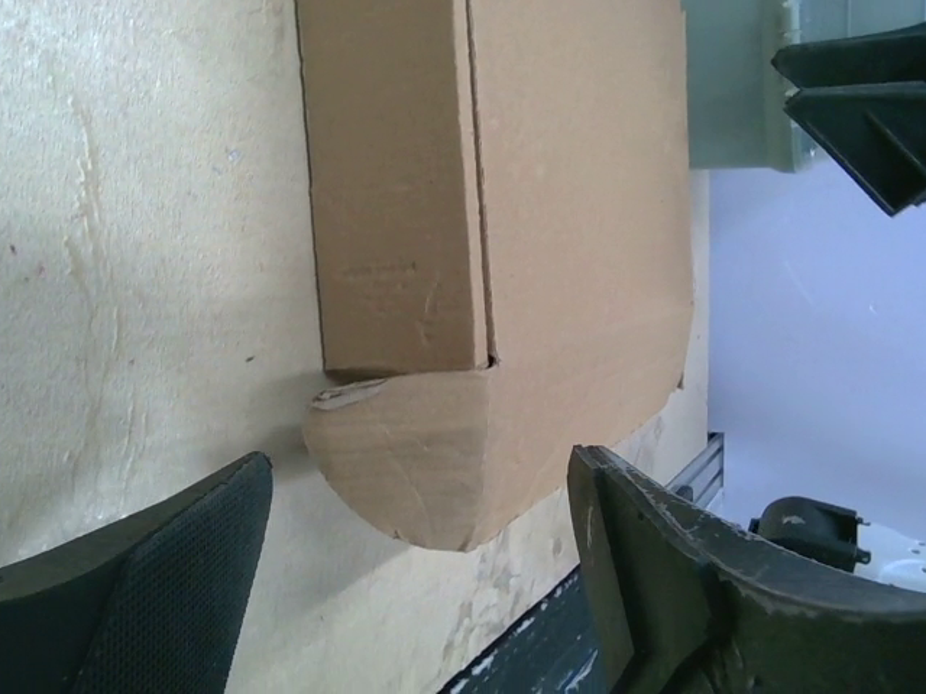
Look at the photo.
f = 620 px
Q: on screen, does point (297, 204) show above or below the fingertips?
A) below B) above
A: B) above
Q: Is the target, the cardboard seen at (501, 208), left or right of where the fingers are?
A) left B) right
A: B) right
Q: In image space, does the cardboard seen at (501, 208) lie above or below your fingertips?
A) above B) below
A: A) above
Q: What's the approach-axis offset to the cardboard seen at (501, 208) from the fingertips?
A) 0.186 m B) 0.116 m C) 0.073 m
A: C) 0.073 m
